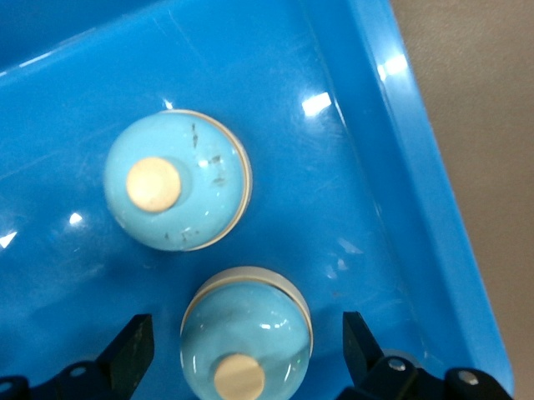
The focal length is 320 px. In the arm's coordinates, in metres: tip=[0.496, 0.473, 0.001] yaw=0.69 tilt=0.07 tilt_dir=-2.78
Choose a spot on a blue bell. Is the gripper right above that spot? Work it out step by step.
Blue bell: at (246, 335)
Spot straight below the gripper: (247, 318)
Gap right in the picture ≈ 0.004 m
Gap up in the picture ≈ 0.007 m (measured parallel to the ground, though from here the point appears below the landing spot)
Picture right, in the arm's axes = (cos(yaw), sin(yaw)) = (cos(0.69), sin(0.69)) = (0.771, 0.637)
Picture up, in the arm's axes = (-sin(yaw), cos(yaw)) = (-0.637, 0.771)
Move = gap right * picture right + gap up * picture up = 0.004 * (0.771, 0.637) + 0.007 * (-0.637, 0.771) = (-0.001, 0.008) m
Target = tip + move = (0.496, 0.473) + (-0.001, 0.008) = (0.495, 0.481) m
Length of the move = sqrt((-0.001)^2 + 0.008^2) = 0.008 m
Lined up (within 0.02 m)? 0.008 < 0.02, so yes
